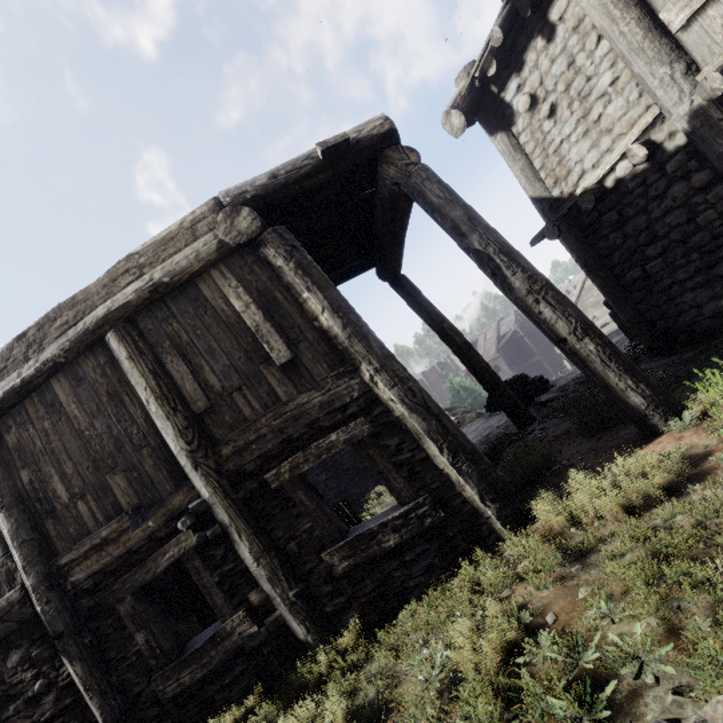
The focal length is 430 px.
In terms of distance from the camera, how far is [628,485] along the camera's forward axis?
13.0 ft

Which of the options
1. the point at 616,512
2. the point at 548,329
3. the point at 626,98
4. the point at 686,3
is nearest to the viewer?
the point at 616,512

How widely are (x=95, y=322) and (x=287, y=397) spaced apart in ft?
9.14

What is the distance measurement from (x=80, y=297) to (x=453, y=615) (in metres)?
5.93

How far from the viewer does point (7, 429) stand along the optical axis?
5.45 metres

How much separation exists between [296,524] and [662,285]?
272 inches

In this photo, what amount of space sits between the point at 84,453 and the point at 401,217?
562 centimetres

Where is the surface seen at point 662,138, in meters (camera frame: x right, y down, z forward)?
(4.18, -3.12, 6.32)

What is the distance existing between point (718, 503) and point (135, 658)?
19.5ft

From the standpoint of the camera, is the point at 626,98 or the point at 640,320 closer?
the point at 626,98

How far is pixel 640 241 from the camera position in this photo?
728cm

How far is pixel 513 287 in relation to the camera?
5.18m

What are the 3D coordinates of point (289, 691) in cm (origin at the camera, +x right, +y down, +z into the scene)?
(-75, 336, 426)

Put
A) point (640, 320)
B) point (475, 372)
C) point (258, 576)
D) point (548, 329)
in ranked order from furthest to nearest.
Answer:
1. point (475, 372)
2. point (640, 320)
3. point (548, 329)
4. point (258, 576)

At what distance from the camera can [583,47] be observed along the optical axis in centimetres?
663

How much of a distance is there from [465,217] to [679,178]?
3487 mm

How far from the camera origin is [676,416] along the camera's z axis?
190 inches

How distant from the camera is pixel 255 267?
5491 mm

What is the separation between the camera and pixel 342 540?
490 cm

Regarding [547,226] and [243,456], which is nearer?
[243,456]

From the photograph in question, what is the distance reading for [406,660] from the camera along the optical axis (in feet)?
12.3

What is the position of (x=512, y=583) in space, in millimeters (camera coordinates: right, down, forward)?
(1335, 1986, 3876)
